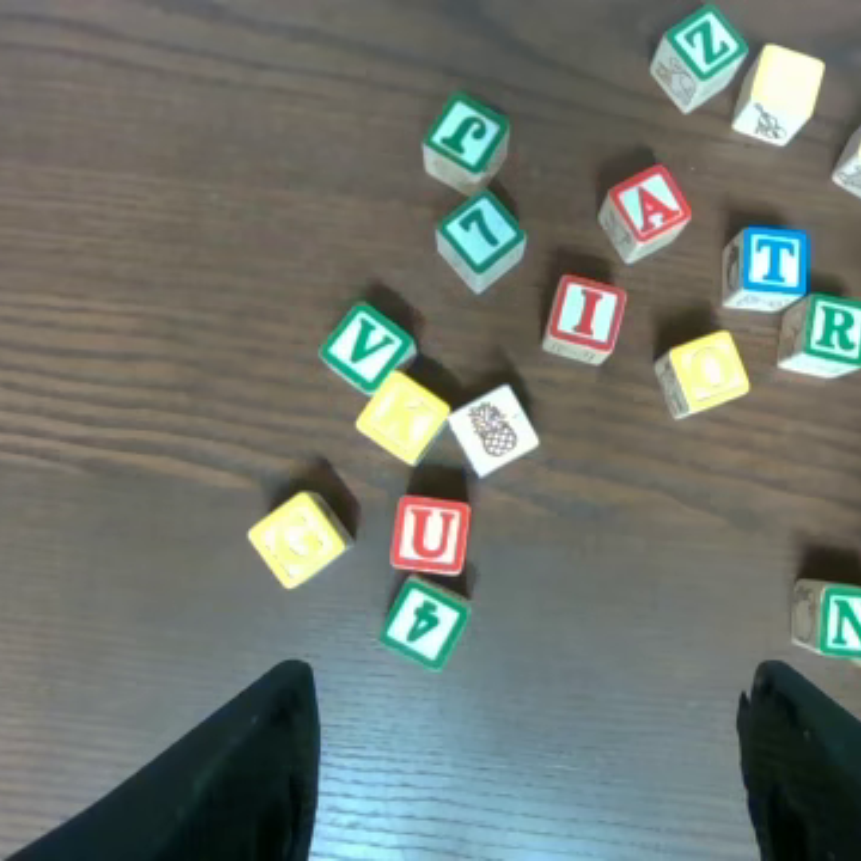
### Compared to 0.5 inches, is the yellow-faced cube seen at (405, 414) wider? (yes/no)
yes

